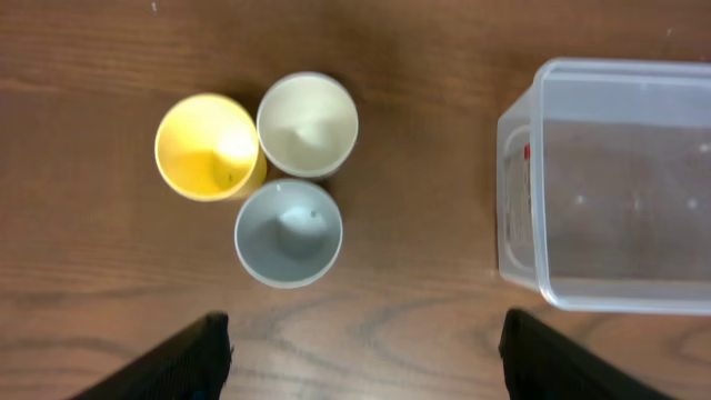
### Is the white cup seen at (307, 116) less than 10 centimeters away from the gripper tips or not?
no

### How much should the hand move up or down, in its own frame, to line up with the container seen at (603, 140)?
3.4 centimeters down

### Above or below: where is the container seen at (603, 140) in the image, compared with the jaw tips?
above

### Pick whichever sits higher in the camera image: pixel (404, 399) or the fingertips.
the fingertips

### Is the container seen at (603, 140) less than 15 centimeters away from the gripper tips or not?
no

